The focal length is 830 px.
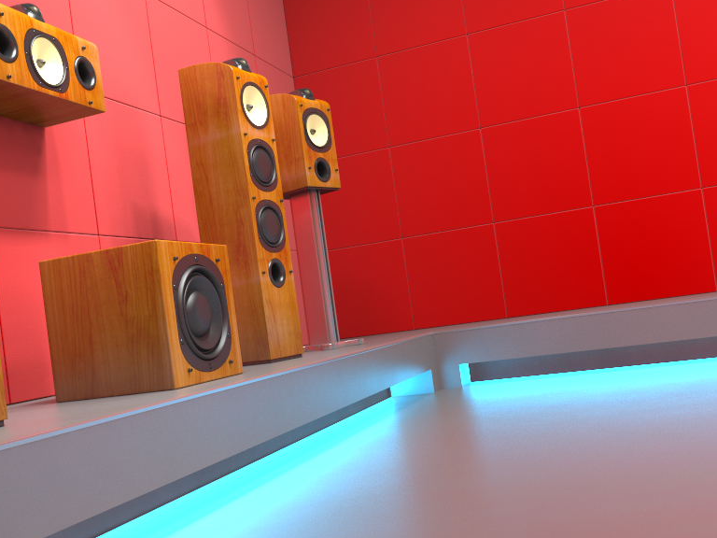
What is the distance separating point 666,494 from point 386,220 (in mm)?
3218

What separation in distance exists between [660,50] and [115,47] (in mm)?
2594

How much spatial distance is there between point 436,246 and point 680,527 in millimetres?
3272

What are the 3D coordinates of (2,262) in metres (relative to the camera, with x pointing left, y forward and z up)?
(1.01, 2.31, 0.02)

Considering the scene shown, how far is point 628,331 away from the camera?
3361 millimetres

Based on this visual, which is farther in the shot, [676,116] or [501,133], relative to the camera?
[501,133]

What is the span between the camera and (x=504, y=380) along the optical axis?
11.9ft

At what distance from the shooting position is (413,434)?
95.0 inches

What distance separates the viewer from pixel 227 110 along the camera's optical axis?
276 cm

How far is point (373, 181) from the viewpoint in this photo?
14.9 ft

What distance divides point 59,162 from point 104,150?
0.85 ft

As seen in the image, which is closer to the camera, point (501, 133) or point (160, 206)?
point (160, 206)

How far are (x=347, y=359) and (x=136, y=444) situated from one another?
116 cm

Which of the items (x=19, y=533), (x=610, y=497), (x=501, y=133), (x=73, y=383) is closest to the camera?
(x=19, y=533)

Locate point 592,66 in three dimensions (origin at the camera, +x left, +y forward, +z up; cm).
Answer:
(-116, 419, 101)

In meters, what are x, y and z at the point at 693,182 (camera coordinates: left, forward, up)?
(-1.60, 4.04, 0.41)

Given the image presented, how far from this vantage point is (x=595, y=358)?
359 cm

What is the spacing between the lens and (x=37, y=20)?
2.28m

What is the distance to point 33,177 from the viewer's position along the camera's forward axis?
2.49 meters

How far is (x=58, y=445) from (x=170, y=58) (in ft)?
8.00

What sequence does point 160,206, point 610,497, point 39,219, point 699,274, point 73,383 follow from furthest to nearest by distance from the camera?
1. point 699,274
2. point 160,206
3. point 39,219
4. point 73,383
5. point 610,497

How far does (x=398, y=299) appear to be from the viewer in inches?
177

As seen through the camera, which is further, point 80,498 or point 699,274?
point 699,274
